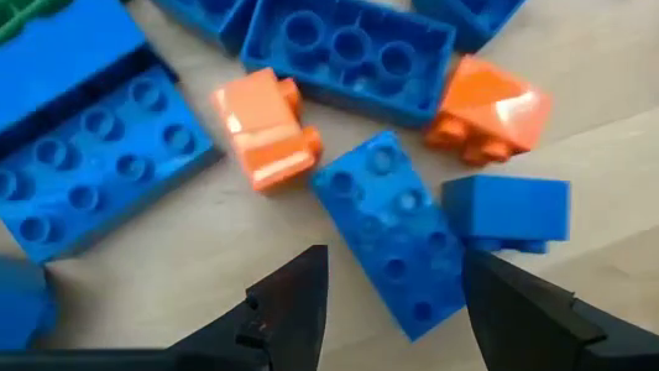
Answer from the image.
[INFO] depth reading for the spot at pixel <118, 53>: 0.117 metres
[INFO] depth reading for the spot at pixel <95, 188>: 0.122 metres
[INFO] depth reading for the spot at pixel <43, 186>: 0.123 metres
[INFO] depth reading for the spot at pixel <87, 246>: 0.137 metres
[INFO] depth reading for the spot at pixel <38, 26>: 0.117 metres
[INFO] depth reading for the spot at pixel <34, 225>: 0.121 metres
